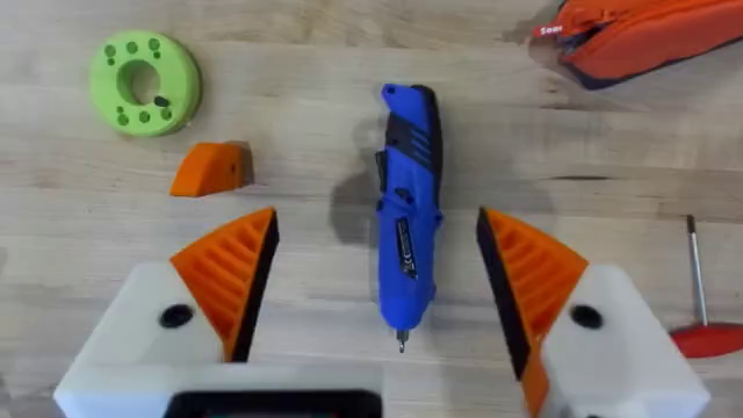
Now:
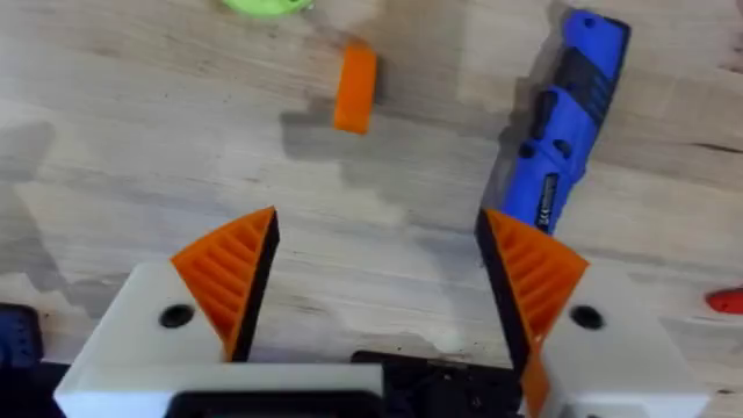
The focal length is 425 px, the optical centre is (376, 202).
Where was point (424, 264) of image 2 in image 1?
[333, 338]
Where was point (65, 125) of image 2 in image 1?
[15, 248]
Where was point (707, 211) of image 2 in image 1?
[604, 242]
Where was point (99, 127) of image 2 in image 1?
[40, 245]
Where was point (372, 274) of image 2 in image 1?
[285, 356]
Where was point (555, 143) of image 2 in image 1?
[396, 191]
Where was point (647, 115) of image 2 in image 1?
[494, 160]
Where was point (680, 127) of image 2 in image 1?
[532, 164]
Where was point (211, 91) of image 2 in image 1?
[123, 201]
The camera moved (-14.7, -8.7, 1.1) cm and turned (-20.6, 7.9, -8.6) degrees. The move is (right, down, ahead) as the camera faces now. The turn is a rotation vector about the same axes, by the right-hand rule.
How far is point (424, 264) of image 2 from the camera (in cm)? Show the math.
In image 1: (333, 338)
Lens distortion: small
Corrected for the turn = (333, 338) rotated by (20.6, -7.9, 8.6) degrees = (267, 170)
Disparity in x = 267 - 424 = -157 px
Pixels from centre = 267 - 376 = -109 px
Depth = (focal length × move right - pixels from centre × move ahead) / disparity = (425 × (-14.7) - (-109) × 1.1) / (-157) = (-6247.5 - (-119.9)) / (-157) = -6127.6 / (-157) = 39.0 cm
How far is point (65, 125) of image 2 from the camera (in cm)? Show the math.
In image 1: (15, 248)
Lens distortion: small
Corrected for the turn = (15, 248) rotated by (20.6, -7.9, 8.6) degrees = (-116, 16)
Disparity in x = -116 - 65 = -181 px
Pixels from centre = -116 - 376 = -492 px
Depth = (focal length × move right - pixels from centre × move ahead) / disparity = (425 × (-14.7) - (-492) × 1.1) / (-181) = (-6247.5 - (-541.2)) / (-181) = -5706.3 / (-181) = 31.5 cm
